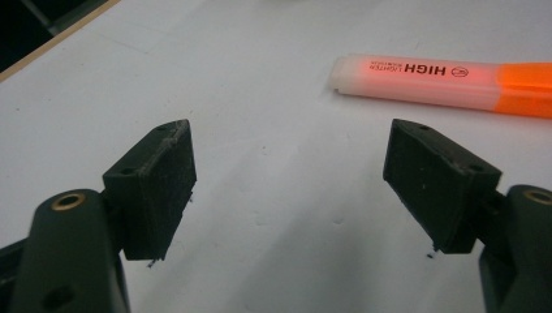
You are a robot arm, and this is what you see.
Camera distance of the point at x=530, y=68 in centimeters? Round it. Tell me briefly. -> Its depth is about 13 cm.
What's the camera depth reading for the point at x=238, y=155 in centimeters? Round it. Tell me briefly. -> About 16 cm.
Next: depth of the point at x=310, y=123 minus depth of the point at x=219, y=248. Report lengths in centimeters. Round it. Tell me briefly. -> Around 3 cm deeper.
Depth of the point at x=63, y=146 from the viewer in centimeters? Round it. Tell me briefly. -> Somewhere near 21 cm.
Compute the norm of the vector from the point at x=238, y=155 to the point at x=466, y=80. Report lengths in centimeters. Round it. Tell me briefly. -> 12 cm or so.
